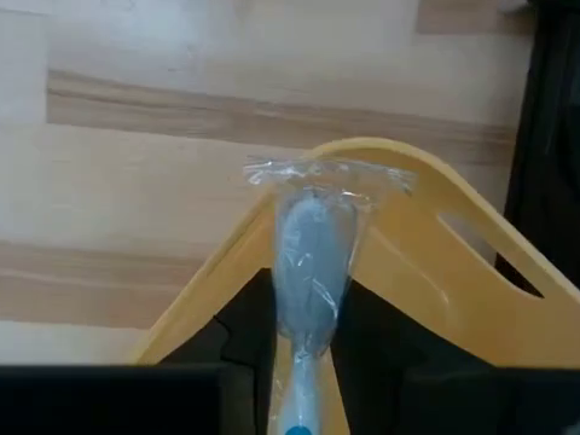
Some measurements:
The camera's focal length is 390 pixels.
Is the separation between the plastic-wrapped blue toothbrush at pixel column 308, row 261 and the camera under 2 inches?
No

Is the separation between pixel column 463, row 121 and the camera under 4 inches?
No

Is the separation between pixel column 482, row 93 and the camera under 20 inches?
Yes

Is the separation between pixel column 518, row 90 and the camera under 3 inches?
No

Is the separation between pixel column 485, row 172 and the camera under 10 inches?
Yes

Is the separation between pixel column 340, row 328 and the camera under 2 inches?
No

